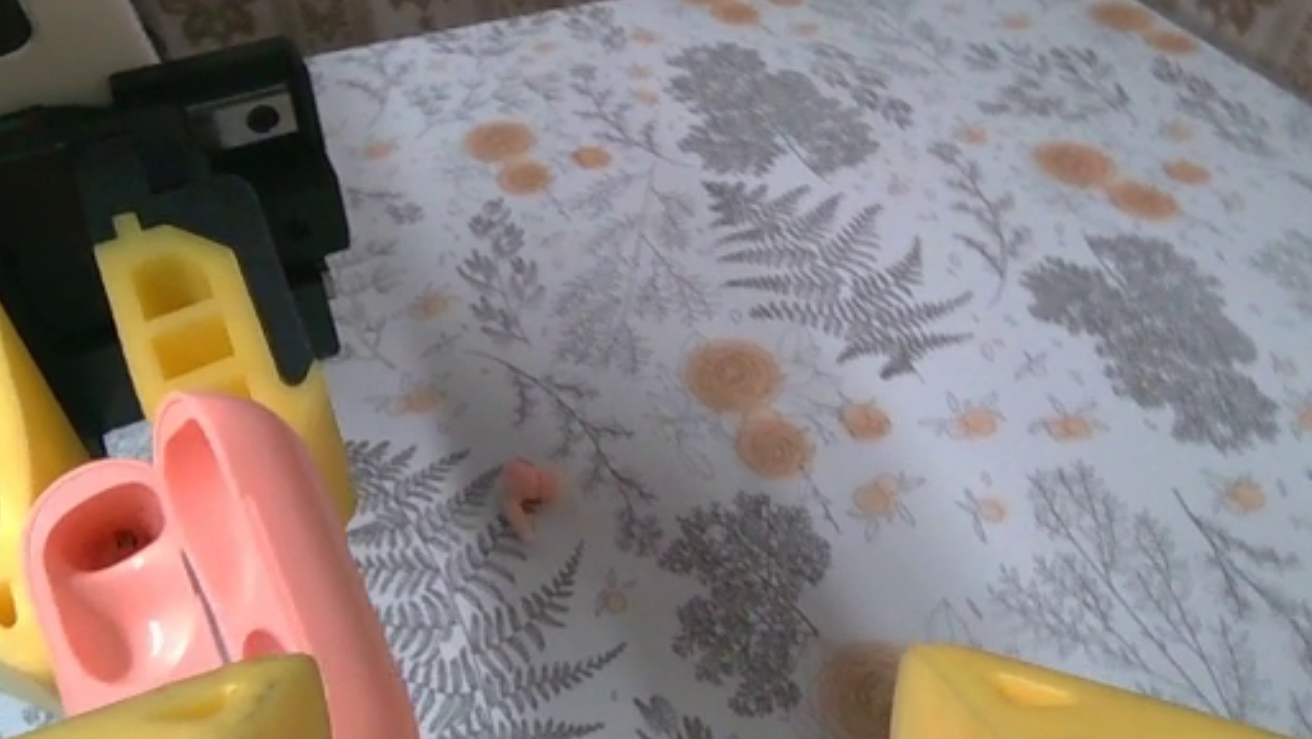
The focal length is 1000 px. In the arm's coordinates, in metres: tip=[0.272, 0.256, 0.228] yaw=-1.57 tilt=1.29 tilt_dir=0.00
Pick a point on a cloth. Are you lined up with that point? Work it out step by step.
Cloth: at (927, 216)
Spot straight below the gripper: below the picture
Gap right in the picture ≈ 0.158 m
Gap up in the picture ≈ 0.353 m
Picture right, in the arm's axes = (cos(yaw), sin(yaw)) = (cos(-1.57), sin(-1.57)) = (0.001, -1.000)
Picture up, in the arm's axes = (-sin(yaw), cos(yaw)) = (1.000, 0.001)
Move = gap right × picture right + gap up × picture up = 0.158 × (0.001, -1.000) + 0.353 × (1.000, 0.001) = (0.353, -0.158) m
Goal = tip + move = (0.272, 0.256) + (0.353, -0.158) = (0.625, 0.098) m
Distance to move = √(0.353² + (-0.158)²) = 0.387 m
Lined up (within 0.02 m)? 0.387 ≥ 0.02, so no
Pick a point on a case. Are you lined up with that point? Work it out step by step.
Case: at (198, 599)
Spot straight below the gripper: below the picture
Gap right in the picture ≈ -0.052 m
Gap up in the picture ≈ 0.025 m
Picture right, in the arm's axes = (cos(yaw), sin(yaw)) = (cos(-1.57), sin(-1.57)) = (0.001, -1.000)
Picture up, in the arm's axes = (-sin(yaw), cos(yaw)) = (1.000, 0.001)
Move = gap right × picture right + gap up × picture up = -0.052 × (0.001, -1.000) + 0.025 × (1.000, 0.001) = (0.025, 0.052) m
Goal = tip + move = (0.272, 0.256) + (0.025, 0.052) = (0.297, 0.308) m
Distance to move = √(0.025² + 0.052²) = 0.058 m
Lined up (within 0.02 m)? 0.058 ≥ 0.02, so no
